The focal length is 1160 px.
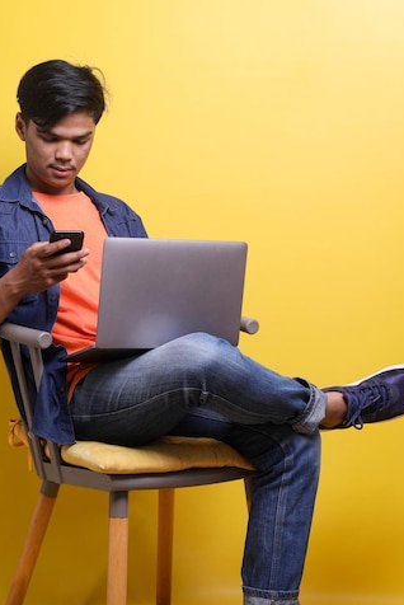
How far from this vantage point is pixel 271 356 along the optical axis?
2913 millimetres

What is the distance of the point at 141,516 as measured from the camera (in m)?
2.92

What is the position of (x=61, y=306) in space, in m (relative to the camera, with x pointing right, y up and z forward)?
(-0.29, -0.01, 2.37)

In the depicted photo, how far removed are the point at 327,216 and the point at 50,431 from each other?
3.52 feet

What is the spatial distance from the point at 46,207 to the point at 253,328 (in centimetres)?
50

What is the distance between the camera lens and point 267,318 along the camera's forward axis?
2.92m

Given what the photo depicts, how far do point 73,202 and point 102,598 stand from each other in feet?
3.28

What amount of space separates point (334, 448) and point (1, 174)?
1070 mm

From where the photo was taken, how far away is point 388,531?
2917mm

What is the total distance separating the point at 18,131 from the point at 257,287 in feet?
2.53

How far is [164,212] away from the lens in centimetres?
290

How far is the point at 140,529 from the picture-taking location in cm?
291

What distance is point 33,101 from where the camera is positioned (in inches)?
93.3

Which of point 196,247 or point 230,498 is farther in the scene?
point 230,498

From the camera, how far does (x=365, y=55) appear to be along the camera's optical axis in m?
2.93

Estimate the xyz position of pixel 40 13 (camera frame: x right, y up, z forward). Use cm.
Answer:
(-39, 70, 285)

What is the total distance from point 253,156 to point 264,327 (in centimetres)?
43

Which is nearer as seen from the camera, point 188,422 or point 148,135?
point 188,422

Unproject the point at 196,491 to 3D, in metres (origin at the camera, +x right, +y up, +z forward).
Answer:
(-0.01, -0.48, 2.94)

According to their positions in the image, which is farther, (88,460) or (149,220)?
(149,220)

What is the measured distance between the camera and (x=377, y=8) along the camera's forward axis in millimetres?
2933
